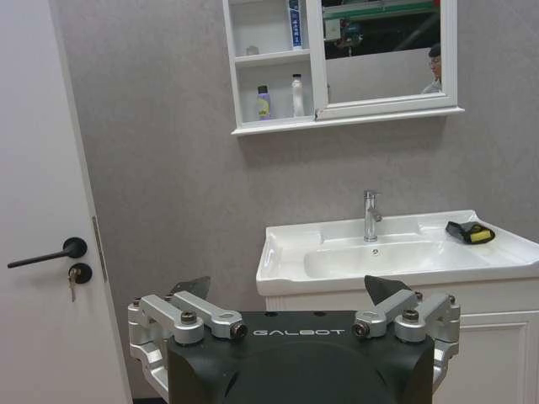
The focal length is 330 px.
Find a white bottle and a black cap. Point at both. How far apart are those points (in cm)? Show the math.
White bottle: pixel (296, 84), depth ≈ 21.8 cm
Black cap: pixel (434, 50), depth ≈ 20.9 cm
Gap in the image plane ≈ 8.9 cm
Depth gap = 21.8 - 20.9 = 0.9 cm
Total distance = √(gap in the image plane² + depth gap²) = √(8.9² + 0.9²) = 8.9 cm
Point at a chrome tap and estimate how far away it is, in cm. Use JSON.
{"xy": [373, 216], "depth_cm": 22.4}
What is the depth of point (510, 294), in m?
0.18
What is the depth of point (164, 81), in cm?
22.0
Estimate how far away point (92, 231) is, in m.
0.19
